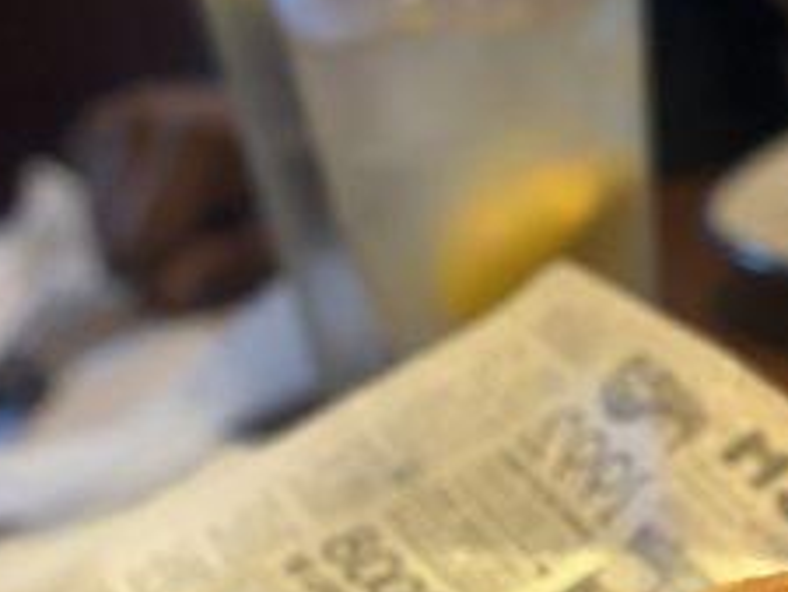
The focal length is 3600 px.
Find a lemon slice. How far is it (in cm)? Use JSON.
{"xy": [516, 232], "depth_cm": 95.4}
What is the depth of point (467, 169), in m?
0.95
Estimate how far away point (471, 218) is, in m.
0.95
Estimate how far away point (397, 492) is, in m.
0.79
